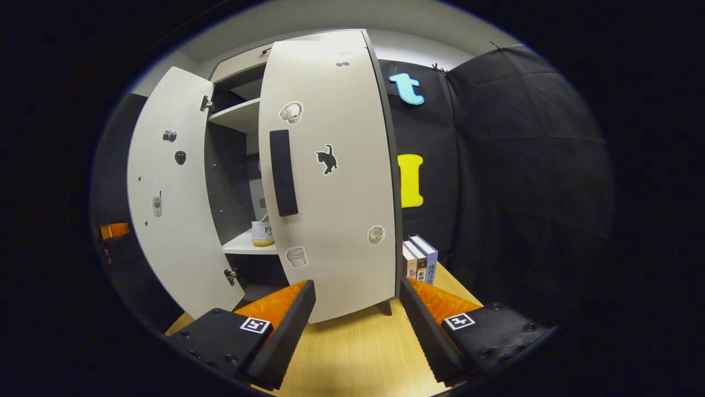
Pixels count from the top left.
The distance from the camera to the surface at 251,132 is 0.576 m.
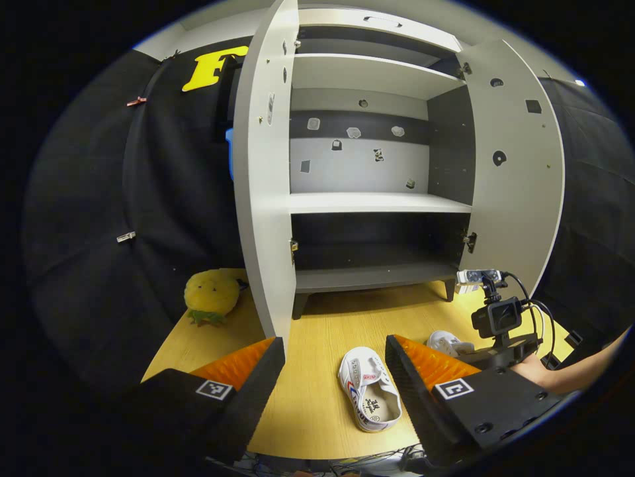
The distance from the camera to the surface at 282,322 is 0.290 m.
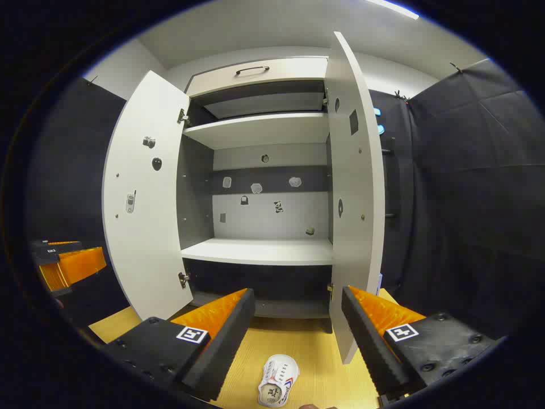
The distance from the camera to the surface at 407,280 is 0.786 m.
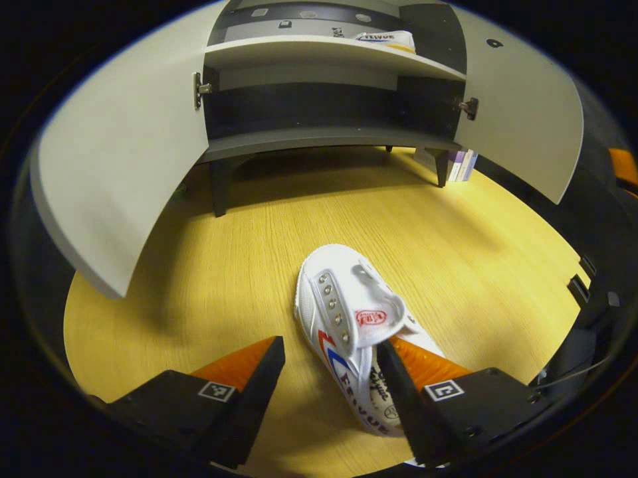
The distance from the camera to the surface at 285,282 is 0.234 m.
